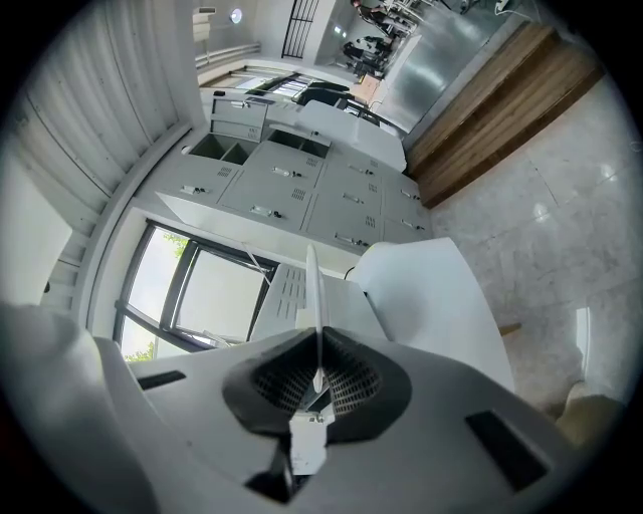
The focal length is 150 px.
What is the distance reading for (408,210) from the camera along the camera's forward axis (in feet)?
3.302

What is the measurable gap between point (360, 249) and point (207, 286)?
1393mm

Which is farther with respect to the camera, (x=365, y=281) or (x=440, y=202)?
(x=440, y=202)

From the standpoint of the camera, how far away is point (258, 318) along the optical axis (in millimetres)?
224

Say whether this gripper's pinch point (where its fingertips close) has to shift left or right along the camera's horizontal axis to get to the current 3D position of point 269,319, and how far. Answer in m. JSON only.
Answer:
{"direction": "left", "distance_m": 0.076}

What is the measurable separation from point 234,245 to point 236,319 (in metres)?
0.725

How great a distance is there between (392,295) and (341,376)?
29.5 centimetres

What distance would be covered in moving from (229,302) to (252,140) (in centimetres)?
138.7

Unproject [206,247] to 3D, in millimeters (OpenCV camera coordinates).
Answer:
(-1046, -66, 1201)

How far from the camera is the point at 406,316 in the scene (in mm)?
272

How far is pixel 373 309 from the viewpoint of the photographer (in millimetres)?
375

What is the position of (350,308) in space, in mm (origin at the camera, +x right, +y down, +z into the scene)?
(67, 123, 331)

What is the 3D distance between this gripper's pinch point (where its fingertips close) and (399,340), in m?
0.258

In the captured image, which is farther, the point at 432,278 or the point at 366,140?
the point at 366,140

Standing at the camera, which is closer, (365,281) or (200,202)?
(365,281)

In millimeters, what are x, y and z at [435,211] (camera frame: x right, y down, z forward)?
(929, -351, 1033)

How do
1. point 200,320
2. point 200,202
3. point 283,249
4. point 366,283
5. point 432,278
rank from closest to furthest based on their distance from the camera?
point 432,278 → point 366,283 → point 200,202 → point 283,249 → point 200,320

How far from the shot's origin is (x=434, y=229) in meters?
1.011

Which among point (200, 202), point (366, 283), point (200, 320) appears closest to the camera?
point (366, 283)

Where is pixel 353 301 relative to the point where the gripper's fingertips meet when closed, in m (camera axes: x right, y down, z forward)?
(0.087, 0.064, 0.256)

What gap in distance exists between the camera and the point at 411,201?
3.448 ft

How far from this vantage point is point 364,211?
0.878 m

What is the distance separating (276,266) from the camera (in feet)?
4.318

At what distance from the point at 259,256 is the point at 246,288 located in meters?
0.415

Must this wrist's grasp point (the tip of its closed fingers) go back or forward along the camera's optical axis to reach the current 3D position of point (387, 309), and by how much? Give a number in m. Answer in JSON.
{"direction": "forward", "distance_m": 0.224}

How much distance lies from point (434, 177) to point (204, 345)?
7.624ft

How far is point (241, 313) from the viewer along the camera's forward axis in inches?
52.16
